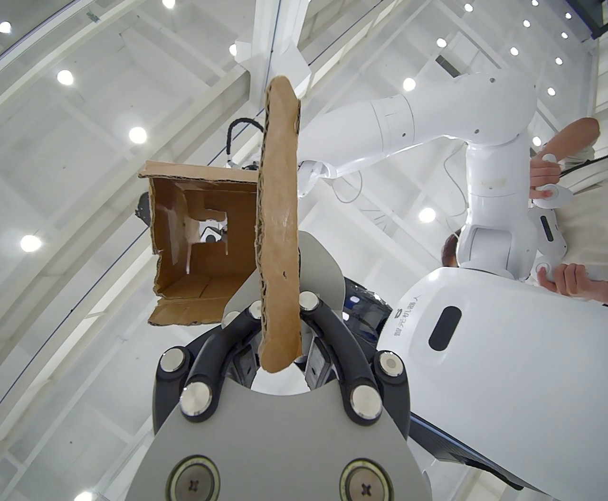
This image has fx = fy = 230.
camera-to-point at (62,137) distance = 3.11 m
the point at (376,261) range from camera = 4.16 m
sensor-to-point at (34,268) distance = 2.79 m
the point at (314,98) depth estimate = 3.80 m
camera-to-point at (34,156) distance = 3.03 m
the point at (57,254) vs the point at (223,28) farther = The point at (223,28)
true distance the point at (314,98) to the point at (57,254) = 4.40 m
